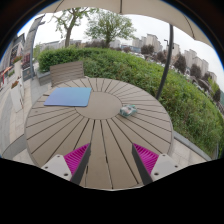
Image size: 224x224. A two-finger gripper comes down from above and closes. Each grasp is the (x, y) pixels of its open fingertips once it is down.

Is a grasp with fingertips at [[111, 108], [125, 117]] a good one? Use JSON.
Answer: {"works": false, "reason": "slips"}

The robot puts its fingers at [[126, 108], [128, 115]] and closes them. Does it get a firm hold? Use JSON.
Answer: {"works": false, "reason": "too_narrow"}

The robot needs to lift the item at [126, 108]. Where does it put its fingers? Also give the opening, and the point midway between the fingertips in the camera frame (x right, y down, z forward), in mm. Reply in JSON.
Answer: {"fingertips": [[120, 106], [135, 116]], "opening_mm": 87, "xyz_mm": [75, -1, 405]}

